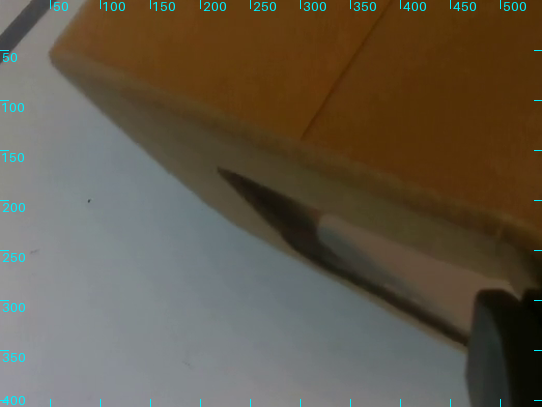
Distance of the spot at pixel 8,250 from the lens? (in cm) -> 43.6 centimetres.
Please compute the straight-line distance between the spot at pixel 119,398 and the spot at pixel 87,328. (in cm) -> 5.7 centimetres.
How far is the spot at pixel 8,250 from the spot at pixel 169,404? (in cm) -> 17.7 centimetres.
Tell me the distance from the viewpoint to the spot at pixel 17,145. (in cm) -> 49.4 centimetres.
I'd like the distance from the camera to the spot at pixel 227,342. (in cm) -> 35.0 centimetres.
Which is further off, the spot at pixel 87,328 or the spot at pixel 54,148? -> The spot at pixel 54,148.
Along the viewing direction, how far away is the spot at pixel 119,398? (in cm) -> 34.7 centimetres.
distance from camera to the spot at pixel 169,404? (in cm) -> 33.8 centimetres.
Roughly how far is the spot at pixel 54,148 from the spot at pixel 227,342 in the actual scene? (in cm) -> 22.7 centimetres.
